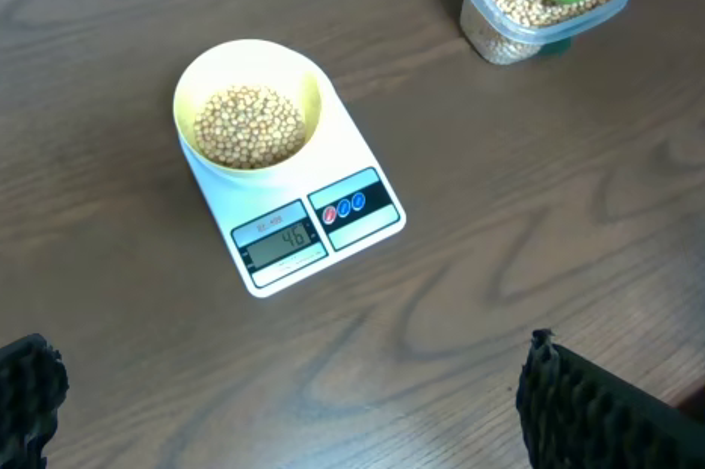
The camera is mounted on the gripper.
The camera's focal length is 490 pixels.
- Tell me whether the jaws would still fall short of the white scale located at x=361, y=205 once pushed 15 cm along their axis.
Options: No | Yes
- Yes
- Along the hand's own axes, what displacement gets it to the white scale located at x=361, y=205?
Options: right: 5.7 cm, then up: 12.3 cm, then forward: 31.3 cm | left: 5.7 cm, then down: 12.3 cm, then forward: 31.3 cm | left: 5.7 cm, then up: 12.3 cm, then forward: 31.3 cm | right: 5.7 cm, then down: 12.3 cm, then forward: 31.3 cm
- right: 5.7 cm, then down: 12.3 cm, then forward: 31.3 cm
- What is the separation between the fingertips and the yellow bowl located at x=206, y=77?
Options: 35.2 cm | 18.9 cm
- 35.2 cm
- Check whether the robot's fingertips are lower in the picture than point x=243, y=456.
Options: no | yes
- no
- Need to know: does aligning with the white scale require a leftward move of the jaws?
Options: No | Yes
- No
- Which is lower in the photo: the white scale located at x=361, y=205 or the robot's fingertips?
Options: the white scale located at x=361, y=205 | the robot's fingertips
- the robot's fingertips
